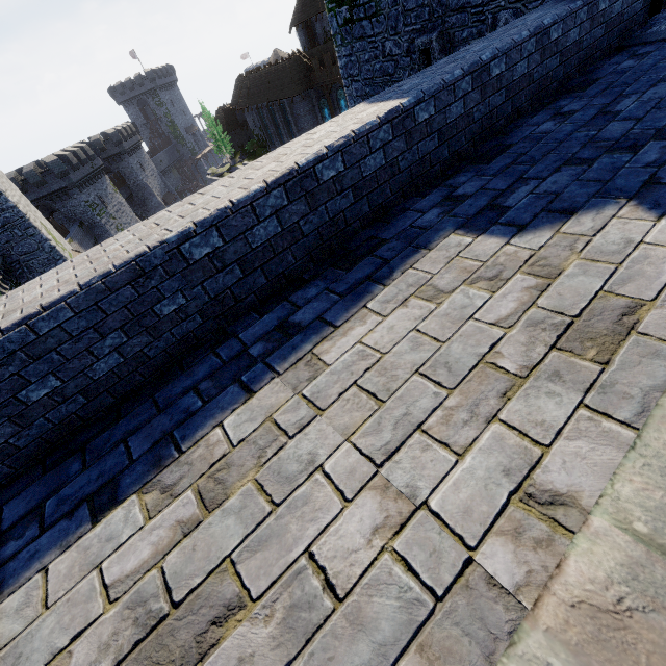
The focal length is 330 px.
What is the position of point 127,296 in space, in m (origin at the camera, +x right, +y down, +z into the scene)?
(-1.66, -0.30, 2.69)

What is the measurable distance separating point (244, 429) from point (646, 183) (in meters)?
4.04

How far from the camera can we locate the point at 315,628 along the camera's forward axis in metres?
1.44

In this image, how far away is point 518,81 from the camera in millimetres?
4766

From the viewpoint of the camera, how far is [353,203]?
3.75 m

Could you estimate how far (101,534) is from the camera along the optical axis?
81.9 inches

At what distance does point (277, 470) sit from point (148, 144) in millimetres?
99574

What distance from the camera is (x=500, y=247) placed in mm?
2969

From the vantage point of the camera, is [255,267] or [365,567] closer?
[365,567]

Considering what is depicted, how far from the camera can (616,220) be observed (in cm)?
273

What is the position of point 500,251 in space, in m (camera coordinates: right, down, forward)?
(1.47, -0.72, 2.94)

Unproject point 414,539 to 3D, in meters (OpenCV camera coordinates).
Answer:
(0.38, 0.96, 1.54)

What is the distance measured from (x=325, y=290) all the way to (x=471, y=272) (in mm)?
1351

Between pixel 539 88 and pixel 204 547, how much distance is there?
7.12m

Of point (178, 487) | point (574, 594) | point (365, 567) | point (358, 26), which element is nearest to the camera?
point (574, 594)

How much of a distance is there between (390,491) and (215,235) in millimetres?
2470

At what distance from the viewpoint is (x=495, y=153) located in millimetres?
4480

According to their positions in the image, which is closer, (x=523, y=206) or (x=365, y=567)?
(x=365, y=567)

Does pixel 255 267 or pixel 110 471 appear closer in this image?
pixel 110 471

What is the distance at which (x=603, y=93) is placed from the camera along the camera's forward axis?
4812 millimetres

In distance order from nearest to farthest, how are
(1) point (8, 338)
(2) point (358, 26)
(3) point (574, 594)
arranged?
(3) point (574, 594), (1) point (8, 338), (2) point (358, 26)

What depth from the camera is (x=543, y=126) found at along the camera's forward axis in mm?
4609

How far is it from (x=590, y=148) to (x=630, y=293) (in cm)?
262
